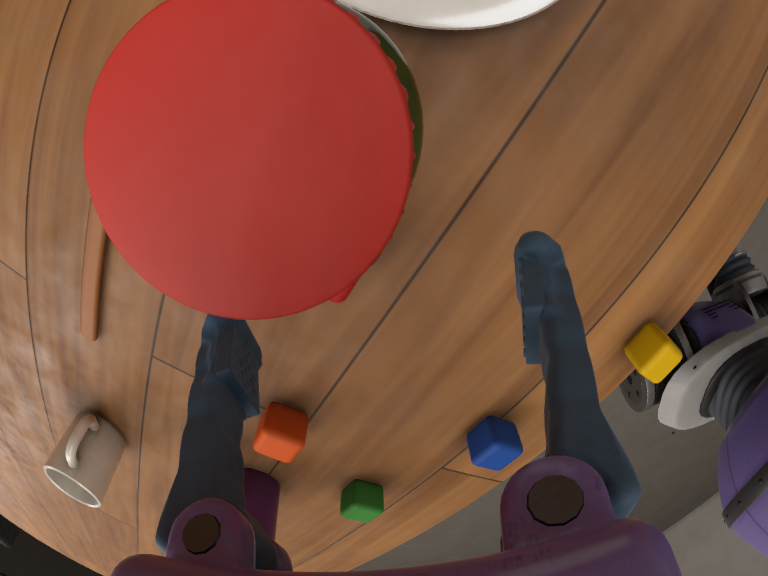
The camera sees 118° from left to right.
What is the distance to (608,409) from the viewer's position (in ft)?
4.922

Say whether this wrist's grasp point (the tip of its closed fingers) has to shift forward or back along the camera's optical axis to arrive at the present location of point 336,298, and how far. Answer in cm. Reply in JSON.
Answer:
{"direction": "forward", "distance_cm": 5.2}

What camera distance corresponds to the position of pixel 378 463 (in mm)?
322

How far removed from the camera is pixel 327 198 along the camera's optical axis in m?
0.063

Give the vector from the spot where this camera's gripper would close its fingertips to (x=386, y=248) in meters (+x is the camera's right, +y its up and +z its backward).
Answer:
(0.004, 0.027, -0.077)

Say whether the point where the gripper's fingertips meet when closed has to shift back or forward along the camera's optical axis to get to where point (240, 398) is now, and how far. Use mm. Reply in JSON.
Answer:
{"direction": "back", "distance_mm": 28}

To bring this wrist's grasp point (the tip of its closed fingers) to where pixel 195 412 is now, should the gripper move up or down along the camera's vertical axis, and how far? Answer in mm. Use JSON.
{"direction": "down", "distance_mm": 30}

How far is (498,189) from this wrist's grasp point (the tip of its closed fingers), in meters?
0.106

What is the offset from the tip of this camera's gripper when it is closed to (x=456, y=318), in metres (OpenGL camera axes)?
(0.049, -0.015, -0.103)

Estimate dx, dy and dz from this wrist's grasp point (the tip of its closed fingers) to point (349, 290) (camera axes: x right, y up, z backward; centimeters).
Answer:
(-1.5, 0.3, -5.2)

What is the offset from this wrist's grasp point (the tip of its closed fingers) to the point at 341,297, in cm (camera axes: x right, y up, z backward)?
(-1.9, 0.0, -5.2)

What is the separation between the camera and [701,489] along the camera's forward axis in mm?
2424

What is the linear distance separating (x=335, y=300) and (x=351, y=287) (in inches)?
0.43

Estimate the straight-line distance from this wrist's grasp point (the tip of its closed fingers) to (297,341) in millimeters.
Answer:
127

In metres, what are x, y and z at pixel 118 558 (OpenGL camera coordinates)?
(-0.736, -0.750, -0.650)

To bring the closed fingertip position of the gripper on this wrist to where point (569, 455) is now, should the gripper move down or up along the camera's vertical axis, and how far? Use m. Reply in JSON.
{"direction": "down", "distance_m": 0.025}

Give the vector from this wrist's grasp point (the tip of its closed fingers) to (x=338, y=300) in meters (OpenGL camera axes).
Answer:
(-0.021, -0.002, -0.053)

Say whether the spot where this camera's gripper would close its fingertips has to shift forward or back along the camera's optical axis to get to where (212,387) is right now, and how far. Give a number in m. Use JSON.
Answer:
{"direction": "back", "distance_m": 0.037}
